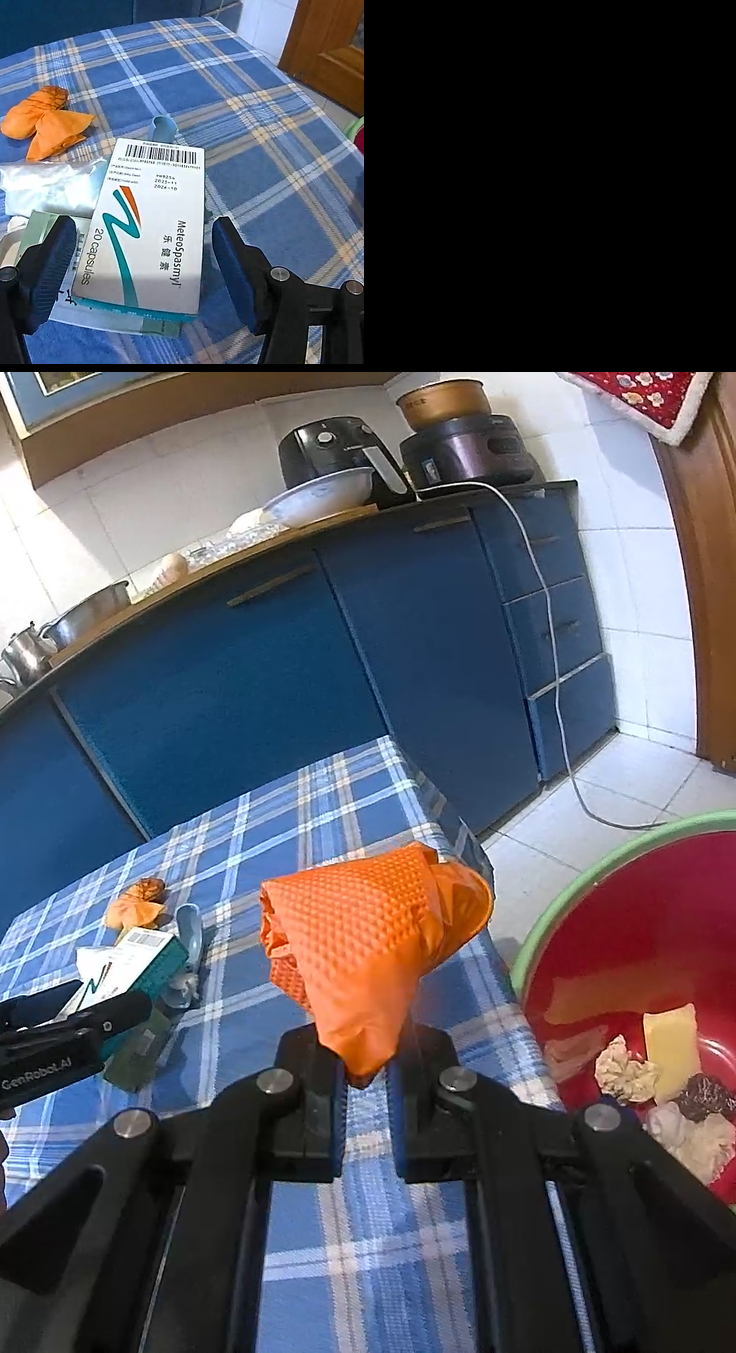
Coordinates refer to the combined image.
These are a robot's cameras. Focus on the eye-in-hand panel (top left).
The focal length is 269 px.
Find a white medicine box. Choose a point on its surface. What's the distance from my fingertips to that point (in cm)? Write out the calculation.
Where the fingertips would meet: at (146, 220), depth ≈ 13.1 cm
White medicine box: at (148, 228), depth ≈ 11.1 cm
Ahead = object depth - fingertip depth = 11.1 - 13.1 = -2.0 cm
Right of the fingertips ≈ 0.1 cm
Down from the fingertips ≈ -0.2 cm
Straight-line distance = √(ahead² + right² + down²) = √((-2.0)² + 0.1² + (-0.2)²) = 2.0 cm
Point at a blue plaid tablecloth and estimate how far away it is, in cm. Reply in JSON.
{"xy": [239, 80], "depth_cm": 25.0}
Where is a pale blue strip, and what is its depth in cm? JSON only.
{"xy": [163, 128], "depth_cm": 17.7}
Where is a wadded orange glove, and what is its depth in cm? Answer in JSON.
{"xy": [44, 124], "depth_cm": 18.5}
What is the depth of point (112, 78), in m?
0.25
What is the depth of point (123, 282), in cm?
9.4
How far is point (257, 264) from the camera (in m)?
0.08
